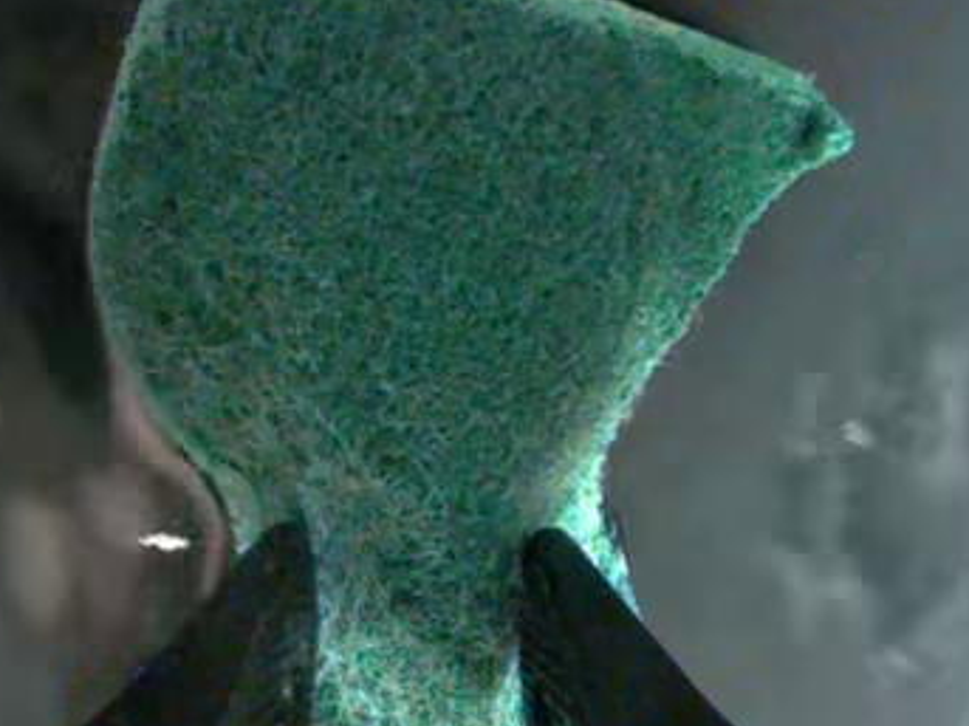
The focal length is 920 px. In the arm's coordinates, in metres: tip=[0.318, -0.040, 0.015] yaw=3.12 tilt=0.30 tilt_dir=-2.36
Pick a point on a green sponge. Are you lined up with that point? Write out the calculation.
Green sponge: pixel (444, 165)
Where the gripper would land: (407, 575)
Gap right in the image ≈ 0.002 m
Gap up in the image ≈ 0.043 m
Image right, in the arm's axes = (cos(yaw), sin(yaw)) = (cos(3.12), sin(3.12)) = (-1.000, 0.022)
Image up, in the arm's axes = (-sin(yaw), cos(yaw)) = (-0.022, -1.000)
Move = gap right * image right + gap up * image up = 0.002 * (-1.000, 0.022) + 0.043 * (-0.022, -1.000) = (-0.003, -0.043) m
Goal = tip + move = (0.318, -0.040) + (-0.003, -0.043) = (0.315, -0.083) m
Distance to move = sqrt((-0.003)^2 + (-0.043)^2) = 0.043 m
Lined up (within 0.02 m)? 0.043 >= 0.02, so no
